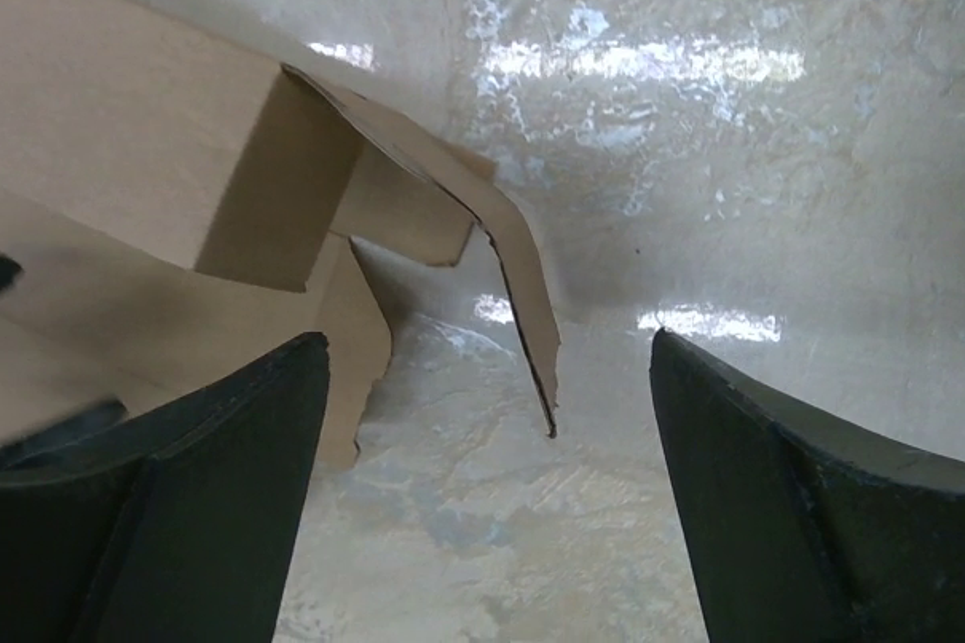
With respect to the fingers, the cardboard at <149, 152> is located on the left.
To be level with the cardboard at <149, 152>, the gripper must still advance 2.2 centimetres.
